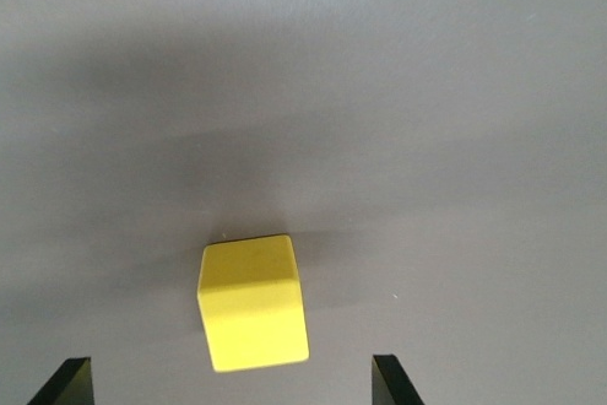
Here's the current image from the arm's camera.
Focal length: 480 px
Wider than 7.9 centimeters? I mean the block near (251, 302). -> no
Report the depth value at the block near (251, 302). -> 231 millimeters
